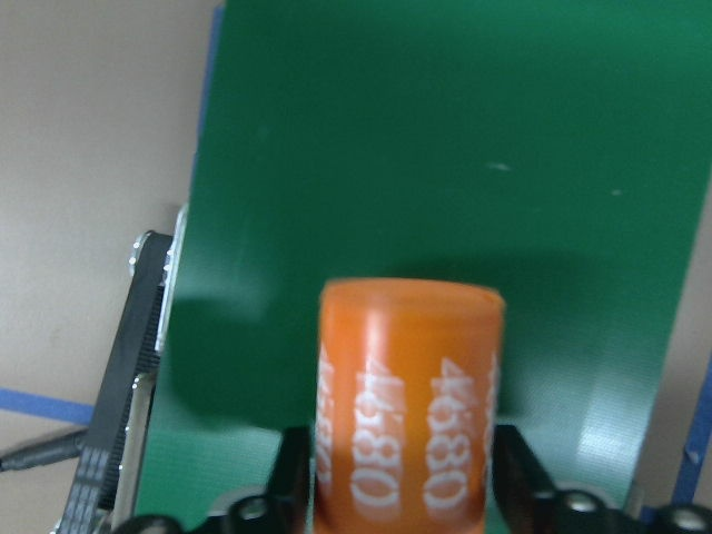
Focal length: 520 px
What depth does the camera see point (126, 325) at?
18.1 centimetres
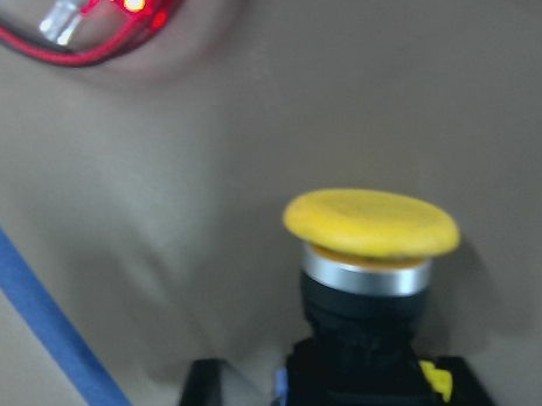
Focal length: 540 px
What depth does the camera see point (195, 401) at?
13.2 centimetres
